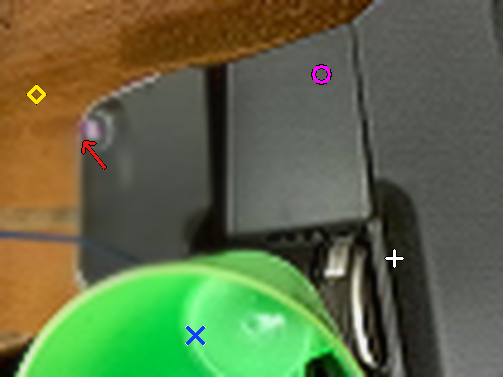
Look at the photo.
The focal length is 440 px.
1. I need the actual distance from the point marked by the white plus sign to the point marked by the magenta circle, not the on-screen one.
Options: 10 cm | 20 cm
20 cm
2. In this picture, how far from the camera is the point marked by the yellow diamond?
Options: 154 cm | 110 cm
110 cm
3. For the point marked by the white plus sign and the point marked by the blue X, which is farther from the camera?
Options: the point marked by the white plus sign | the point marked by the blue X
the point marked by the white plus sign
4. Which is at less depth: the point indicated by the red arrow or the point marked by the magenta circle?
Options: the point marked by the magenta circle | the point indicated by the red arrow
the point marked by the magenta circle
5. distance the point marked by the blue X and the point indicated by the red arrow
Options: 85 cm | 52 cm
52 cm
